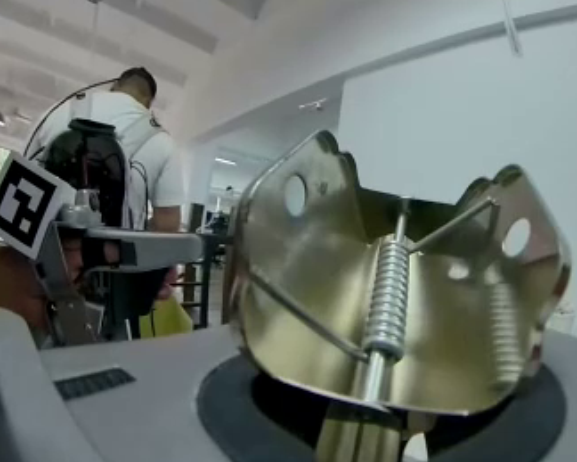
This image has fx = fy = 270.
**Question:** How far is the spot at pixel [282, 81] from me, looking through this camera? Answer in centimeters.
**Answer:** 200.9 cm

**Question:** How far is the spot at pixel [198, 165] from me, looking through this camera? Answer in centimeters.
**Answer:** 450.7 cm

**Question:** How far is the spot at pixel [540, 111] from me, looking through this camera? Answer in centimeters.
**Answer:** 62.3 cm

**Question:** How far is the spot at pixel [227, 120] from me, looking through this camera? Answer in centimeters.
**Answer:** 280.8 cm

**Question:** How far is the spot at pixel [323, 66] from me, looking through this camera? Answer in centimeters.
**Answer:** 160.2 cm

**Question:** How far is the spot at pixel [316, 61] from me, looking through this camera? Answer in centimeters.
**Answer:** 167.6 cm

